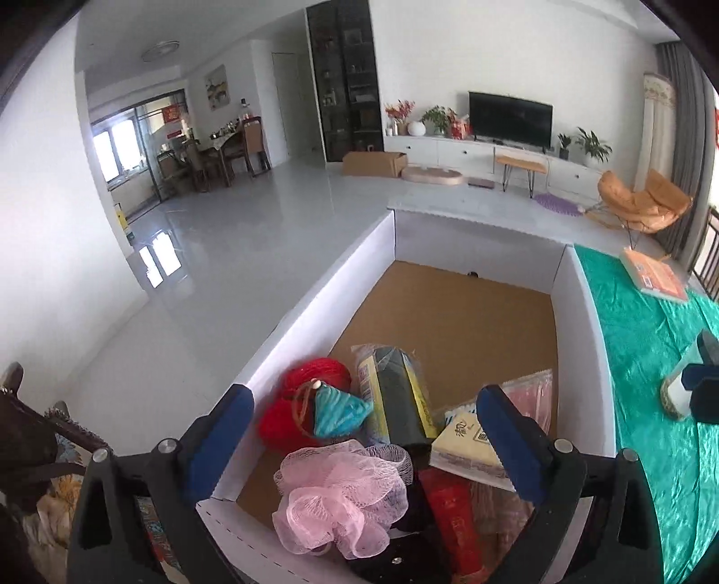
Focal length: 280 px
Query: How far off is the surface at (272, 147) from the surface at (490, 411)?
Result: Straight line: 4.21 metres.
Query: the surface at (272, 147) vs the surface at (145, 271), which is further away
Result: My answer is the surface at (272, 147).
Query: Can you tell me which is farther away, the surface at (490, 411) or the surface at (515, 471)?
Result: It would be the surface at (490, 411).
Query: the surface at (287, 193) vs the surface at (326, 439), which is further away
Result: Probably the surface at (287, 193).
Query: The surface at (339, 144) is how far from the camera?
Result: 2.92 metres or so.
